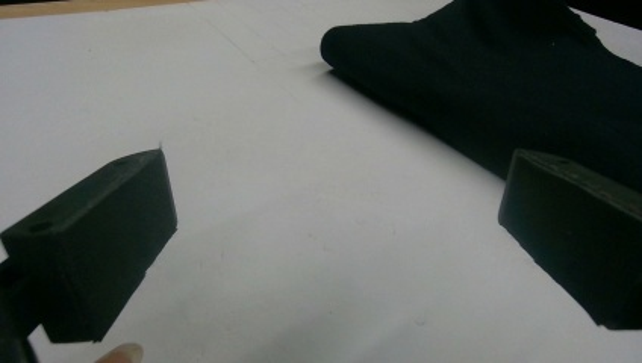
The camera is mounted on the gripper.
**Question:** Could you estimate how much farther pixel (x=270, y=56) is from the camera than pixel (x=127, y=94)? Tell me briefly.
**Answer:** Roughly 2.5 inches farther from the camera.

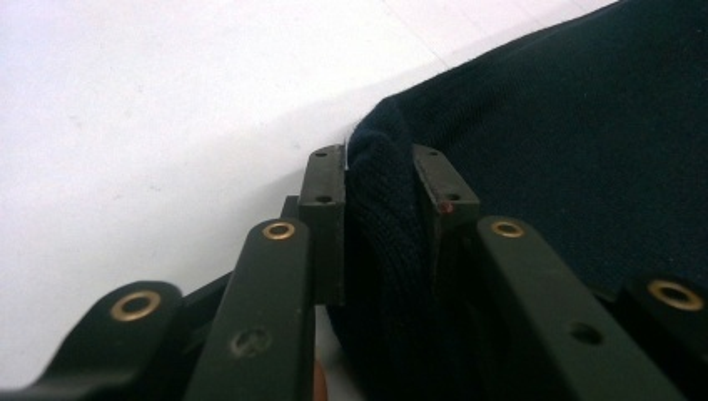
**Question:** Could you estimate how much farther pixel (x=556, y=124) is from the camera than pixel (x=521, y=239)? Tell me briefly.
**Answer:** Roughly 2.2 inches farther from the camera.

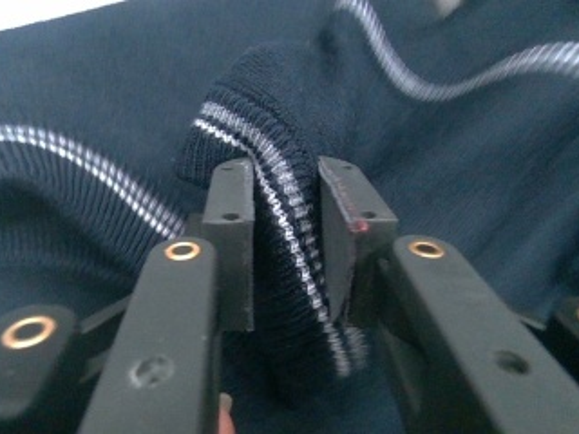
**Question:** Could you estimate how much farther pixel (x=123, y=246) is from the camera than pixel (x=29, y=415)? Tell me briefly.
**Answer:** Roughly 2.7 inches farther from the camera.

